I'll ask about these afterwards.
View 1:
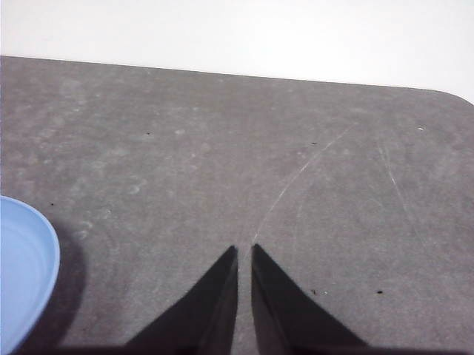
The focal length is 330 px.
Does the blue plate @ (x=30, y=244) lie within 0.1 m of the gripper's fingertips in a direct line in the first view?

nope

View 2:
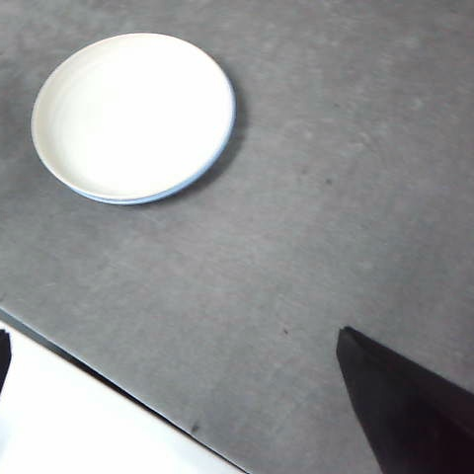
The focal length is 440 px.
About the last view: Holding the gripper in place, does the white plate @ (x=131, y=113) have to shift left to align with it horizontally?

nope

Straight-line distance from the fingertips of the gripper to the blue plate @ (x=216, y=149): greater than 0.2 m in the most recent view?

yep

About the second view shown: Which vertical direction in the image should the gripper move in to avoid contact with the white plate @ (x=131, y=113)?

down

